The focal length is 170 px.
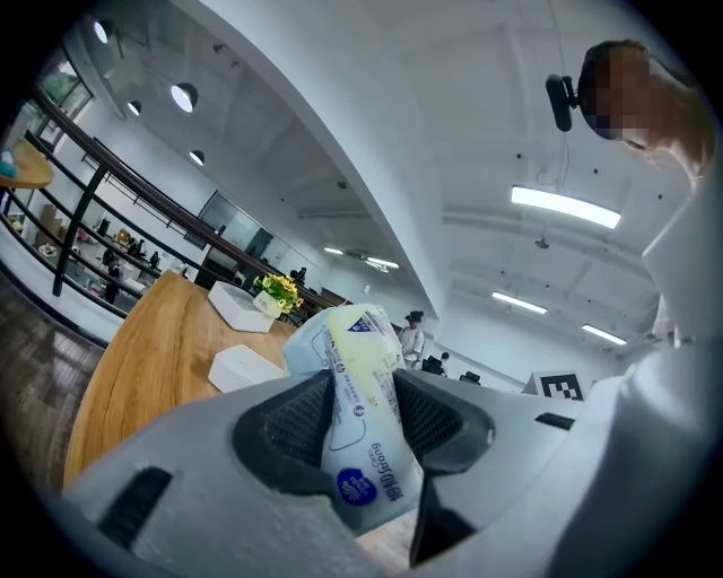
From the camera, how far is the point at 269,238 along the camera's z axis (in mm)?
6193

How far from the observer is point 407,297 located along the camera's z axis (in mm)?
5652

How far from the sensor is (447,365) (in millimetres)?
4260

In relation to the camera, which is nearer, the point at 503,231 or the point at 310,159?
the point at 503,231

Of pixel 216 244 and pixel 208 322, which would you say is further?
pixel 216 244

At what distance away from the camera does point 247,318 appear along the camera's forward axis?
56.8cm

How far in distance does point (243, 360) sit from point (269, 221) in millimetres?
6779

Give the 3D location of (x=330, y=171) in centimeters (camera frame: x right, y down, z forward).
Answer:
(-73.3, -281.5, 358.8)

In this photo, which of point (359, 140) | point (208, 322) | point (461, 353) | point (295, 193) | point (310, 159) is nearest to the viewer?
point (208, 322)

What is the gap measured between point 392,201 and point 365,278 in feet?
15.876

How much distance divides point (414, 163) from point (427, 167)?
38.1cm

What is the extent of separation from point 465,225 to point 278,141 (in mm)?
4728

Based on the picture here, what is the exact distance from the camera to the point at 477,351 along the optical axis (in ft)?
13.099

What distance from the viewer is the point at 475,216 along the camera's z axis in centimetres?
258.9

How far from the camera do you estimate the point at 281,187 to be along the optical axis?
513.3cm

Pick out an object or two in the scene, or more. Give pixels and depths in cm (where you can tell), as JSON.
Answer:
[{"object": "packet", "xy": [353, 346]}, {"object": "container", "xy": [242, 367], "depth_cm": 32.1}]

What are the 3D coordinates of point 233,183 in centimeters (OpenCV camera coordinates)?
(-421.0, -346.2, 431.8)

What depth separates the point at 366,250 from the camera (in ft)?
20.371
